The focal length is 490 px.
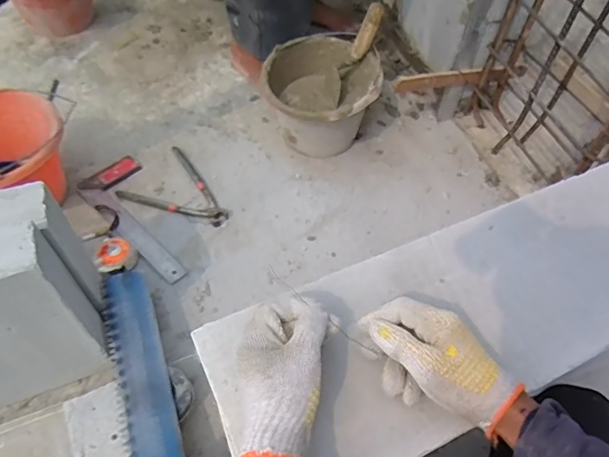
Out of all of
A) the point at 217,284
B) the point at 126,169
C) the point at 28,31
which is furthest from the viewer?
the point at 28,31

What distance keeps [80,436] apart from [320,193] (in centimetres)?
57.7

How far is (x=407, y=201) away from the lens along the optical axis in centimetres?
97.5

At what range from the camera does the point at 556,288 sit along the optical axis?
0.525m

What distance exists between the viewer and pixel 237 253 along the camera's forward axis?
90.7 centimetres

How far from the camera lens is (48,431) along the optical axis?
694 millimetres

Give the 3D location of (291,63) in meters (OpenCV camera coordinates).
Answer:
(-0.024, -0.338, 1.027)

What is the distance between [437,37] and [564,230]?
0.709 meters

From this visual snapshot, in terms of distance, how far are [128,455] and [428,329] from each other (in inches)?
17.81

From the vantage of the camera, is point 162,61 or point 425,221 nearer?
point 425,221

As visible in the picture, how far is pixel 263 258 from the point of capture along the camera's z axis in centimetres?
90.0

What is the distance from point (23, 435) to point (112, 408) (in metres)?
0.127

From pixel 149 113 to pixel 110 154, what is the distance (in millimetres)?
139

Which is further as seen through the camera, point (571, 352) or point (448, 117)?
point (448, 117)

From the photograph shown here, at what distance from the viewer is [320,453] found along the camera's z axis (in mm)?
426

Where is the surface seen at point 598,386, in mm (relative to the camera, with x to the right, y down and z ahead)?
(467, 251, 748)

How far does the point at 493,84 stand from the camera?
1105 mm

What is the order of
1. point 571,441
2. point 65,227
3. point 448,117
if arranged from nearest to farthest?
point 571,441
point 65,227
point 448,117

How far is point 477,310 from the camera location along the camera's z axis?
509mm

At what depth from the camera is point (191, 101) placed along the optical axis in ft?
3.749

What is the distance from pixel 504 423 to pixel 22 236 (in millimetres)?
537

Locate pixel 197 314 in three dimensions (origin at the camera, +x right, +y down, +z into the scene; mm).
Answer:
(-178, 145, 829)

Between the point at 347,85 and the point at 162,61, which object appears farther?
the point at 162,61
